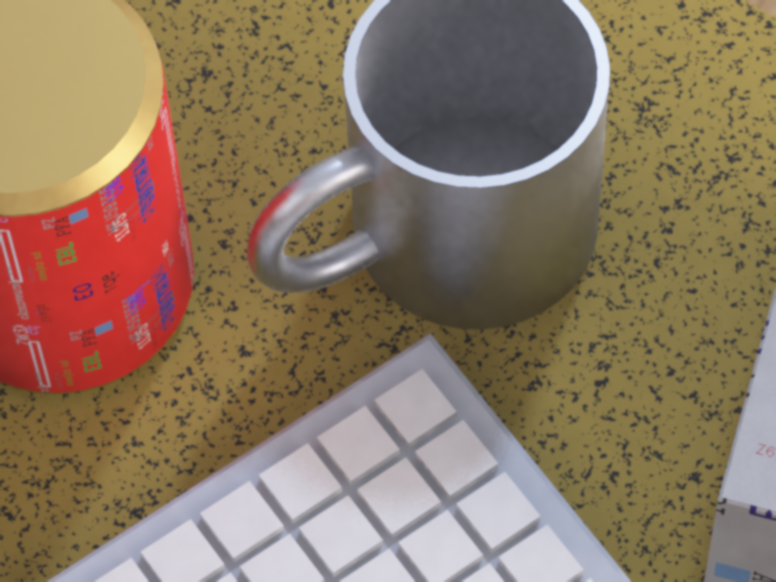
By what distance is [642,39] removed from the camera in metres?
0.937

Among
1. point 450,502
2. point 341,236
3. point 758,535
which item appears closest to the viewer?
point 758,535

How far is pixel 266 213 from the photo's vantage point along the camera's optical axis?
2.754 ft

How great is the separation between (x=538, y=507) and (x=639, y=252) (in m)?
0.091

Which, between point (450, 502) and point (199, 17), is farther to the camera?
point (199, 17)

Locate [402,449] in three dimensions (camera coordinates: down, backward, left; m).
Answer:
(0.043, -0.862, -0.004)

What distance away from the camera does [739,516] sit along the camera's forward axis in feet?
2.595

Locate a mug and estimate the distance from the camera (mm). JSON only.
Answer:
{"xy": [462, 122], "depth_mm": 920}

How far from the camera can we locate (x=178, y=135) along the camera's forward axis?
92.5 centimetres

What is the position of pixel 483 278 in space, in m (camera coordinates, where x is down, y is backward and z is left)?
(-0.003, -0.867, -0.026)

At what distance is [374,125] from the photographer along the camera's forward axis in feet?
2.928

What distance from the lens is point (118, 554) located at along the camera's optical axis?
84.9 cm

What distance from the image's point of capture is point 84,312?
84.4cm

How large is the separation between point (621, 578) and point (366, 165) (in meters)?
0.128

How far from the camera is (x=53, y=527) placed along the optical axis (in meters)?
0.869

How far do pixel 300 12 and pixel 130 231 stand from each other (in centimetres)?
14.3

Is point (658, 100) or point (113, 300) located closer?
point (113, 300)

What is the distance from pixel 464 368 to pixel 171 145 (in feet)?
0.371
